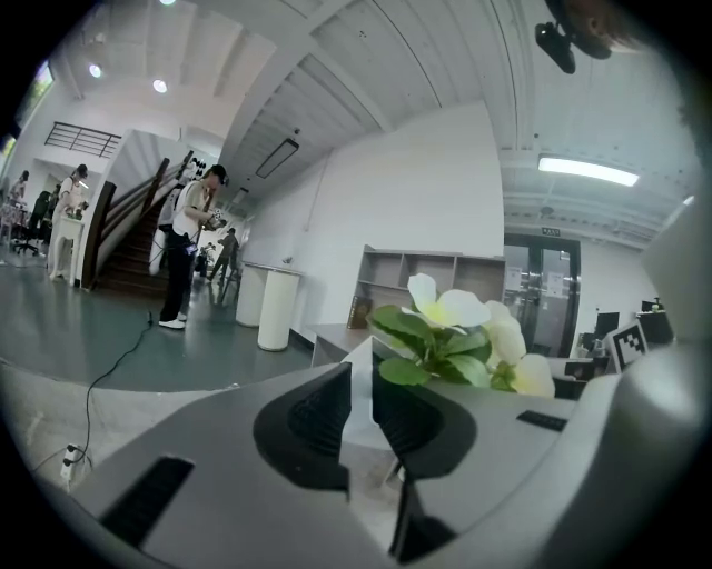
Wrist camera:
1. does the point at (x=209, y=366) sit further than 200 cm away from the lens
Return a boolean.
False
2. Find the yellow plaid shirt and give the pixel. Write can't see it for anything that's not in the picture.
can't see it
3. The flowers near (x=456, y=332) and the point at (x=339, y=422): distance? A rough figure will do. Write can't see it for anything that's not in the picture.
9 cm
